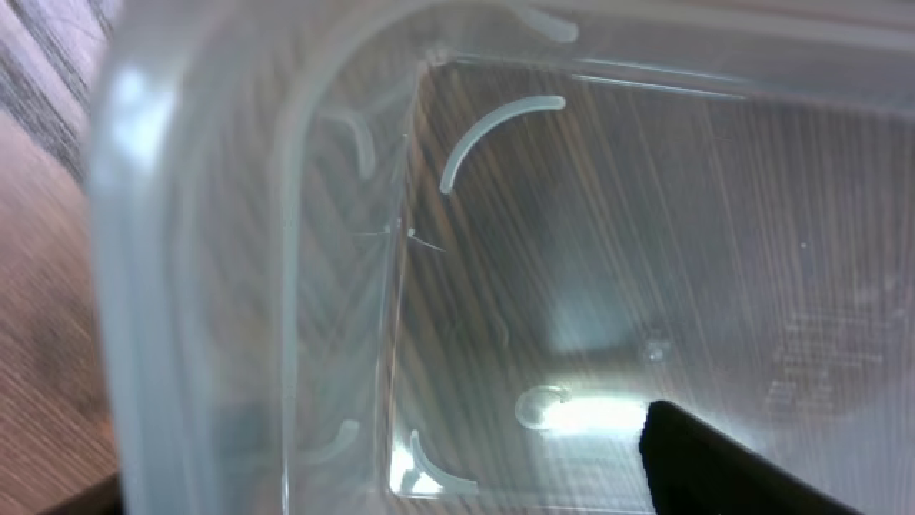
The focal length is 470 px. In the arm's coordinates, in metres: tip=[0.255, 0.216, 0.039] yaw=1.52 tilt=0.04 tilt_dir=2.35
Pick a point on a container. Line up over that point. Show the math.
Container: at (483, 221)
Spot straight below the gripper: (452, 296)
Gap right in the image ≈ 0.009 m
Gap up in the image ≈ 0.025 m
Image right, in the arm's axes = (cos(yaw), sin(yaw)) = (cos(1.52), sin(1.52)) = (0.051, 0.999)
Image up, in the arm's axes = (-sin(yaw), cos(yaw)) = (-0.999, 0.051)
Move = gap right × image right + gap up × image up = 0.009 × (0.051, 0.999) + 0.025 × (-0.999, 0.051) = (-0.025, 0.010) m
Goal = tip + move = (0.255, 0.216) + (-0.025, 0.010) = (0.230, 0.226) m
Distance to move = √((-0.025)² + 0.010²) = 0.027 m
Lined up before the move (within 0.02 m)? 0.027 ≥ 0.02, so no
